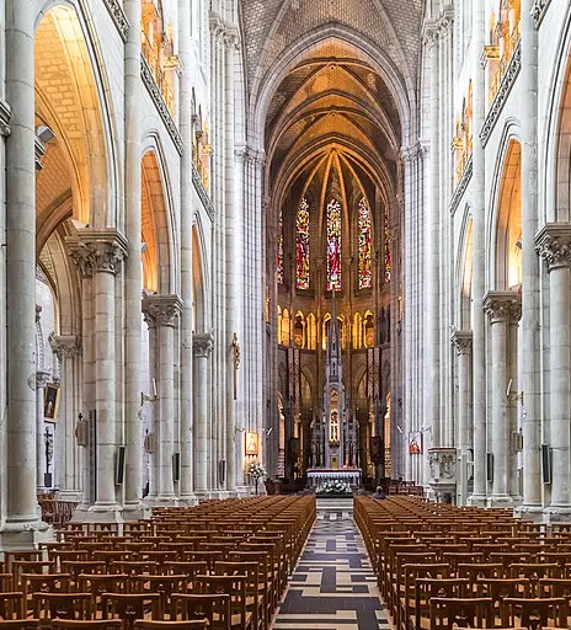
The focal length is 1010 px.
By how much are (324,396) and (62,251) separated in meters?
34.4

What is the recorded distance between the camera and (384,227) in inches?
2709

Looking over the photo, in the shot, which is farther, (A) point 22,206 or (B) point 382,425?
(B) point 382,425

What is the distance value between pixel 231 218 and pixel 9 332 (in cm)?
2974

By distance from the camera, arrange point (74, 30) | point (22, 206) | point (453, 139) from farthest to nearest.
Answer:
point (453, 139)
point (74, 30)
point (22, 206)

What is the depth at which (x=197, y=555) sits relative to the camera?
34.4ft

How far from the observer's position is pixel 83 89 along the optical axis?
20.0 meters

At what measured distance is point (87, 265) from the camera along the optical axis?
68.1ft

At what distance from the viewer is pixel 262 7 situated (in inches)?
1907

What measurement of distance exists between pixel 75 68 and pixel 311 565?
1043cm

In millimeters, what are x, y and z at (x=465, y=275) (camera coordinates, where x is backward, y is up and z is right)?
(-36416, 1458, 6577)

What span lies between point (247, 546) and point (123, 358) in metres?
10.5

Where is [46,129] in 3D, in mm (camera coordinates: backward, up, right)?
(-16186, 2946, -3798)

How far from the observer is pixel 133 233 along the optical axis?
21985 millimetres

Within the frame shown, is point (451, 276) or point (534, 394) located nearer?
point (534, 394)

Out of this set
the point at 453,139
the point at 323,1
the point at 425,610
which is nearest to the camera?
the point at 425,610

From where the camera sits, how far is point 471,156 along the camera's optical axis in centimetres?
3139

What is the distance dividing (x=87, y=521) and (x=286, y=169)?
46874mm

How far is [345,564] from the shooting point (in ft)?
61.3

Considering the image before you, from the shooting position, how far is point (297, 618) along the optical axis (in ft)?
39.7

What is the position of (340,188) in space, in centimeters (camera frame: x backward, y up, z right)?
(-7143, 897, 391)

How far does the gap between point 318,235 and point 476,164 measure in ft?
141

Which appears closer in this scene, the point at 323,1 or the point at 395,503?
the point at 395,503
